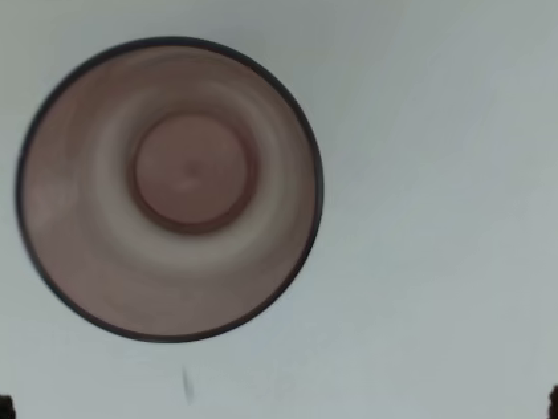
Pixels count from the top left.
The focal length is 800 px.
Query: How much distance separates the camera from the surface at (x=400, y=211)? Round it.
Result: 29 centimetres
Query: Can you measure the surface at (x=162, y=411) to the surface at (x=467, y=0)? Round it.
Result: 18 centimetres
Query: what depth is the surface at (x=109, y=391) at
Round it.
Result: 29 centimetres
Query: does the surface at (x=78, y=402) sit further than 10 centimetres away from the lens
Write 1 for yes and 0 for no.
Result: 1
